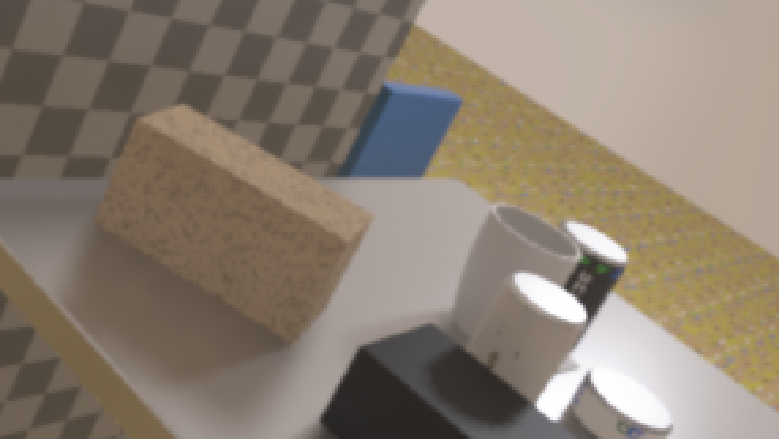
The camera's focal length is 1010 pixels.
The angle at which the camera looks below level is 19°.
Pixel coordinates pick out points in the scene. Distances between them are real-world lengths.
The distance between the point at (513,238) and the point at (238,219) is 259 millimeters.
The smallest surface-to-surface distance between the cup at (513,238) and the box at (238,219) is 139 millimeters.
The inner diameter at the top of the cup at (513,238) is 84 millimeters.
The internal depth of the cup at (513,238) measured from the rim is 102 millimeters.
